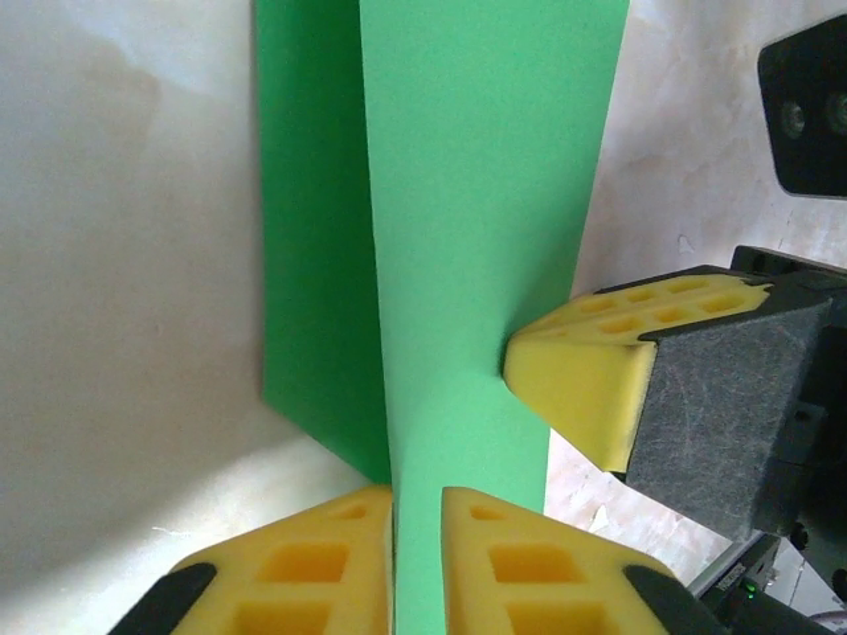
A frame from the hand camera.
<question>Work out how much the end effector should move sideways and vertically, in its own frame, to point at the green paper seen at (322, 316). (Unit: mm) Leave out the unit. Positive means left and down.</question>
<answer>(19, -28)</answer>
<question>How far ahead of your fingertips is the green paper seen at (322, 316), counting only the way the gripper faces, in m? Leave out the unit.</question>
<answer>0.02</answer>
